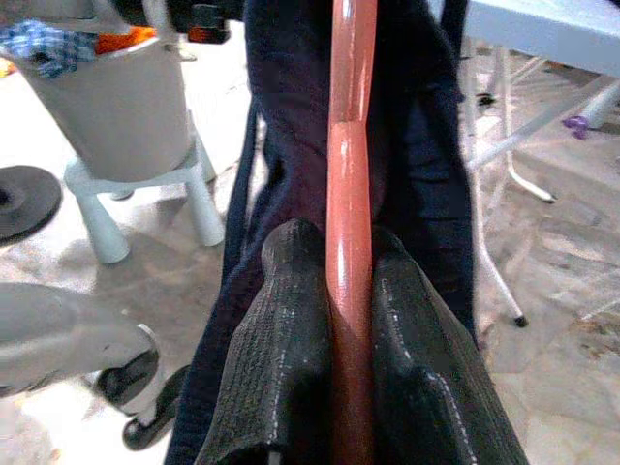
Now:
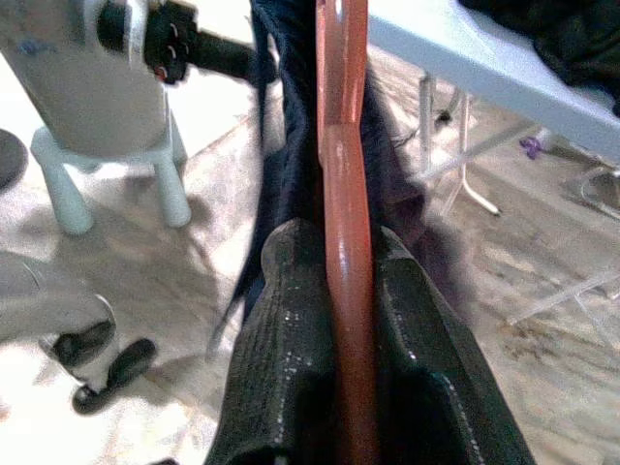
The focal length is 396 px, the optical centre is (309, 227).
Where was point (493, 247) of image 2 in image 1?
[551, 237]
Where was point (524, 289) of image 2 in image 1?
[594, 279]
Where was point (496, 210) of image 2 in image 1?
[549, 197]
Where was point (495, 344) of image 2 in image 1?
[569, 342]
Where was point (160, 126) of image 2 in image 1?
[186, 143]
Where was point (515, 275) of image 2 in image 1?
[581, 265]
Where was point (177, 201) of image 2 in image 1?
[210, 219]
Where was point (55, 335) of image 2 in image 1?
[98, 371]
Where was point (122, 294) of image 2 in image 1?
[164, 320]
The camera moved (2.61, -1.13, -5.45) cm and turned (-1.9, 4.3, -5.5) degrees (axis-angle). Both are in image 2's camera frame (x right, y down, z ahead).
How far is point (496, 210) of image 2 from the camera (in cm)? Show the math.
In image 1: (549, 197)
Lens distortion: small
With the camera's turn undone = (549, 197) rotated by (1.9, -4.3, 5.5) degrees = (513, 206)
Disparity in x = 513 − 496 = 17 px
Pixels from centre = 513 − 309 = 204 px
Depth = (focal length × move right − pixels from centre × move ahead) / disparity = (396 × 2.61 − 204 × (-5.45)) / 17 = (1033.56 − (-1111.8)) / 17 = 2145.36 / 17 = 126.2 cm
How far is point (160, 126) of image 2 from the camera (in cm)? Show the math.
In image 1: (186, 143)
Lens distortion: small
With the camera's turn undone = (186, 143) rotated by (1.9, -4.3, 5.5) degrees = (161, 114)
Disparity in y = 114 − 126 = -12 px
Pixels from centre = 114 − 227 = -113 px
Depth = (focal length × move down − pixels from centre × move ahead) / disparity = (396 × (-1.13) − (-113) × (-5.45)) / (-12) = (-447.48 − 615.85) / (-12) = -1063.33 / (-12) = 88.6 cm
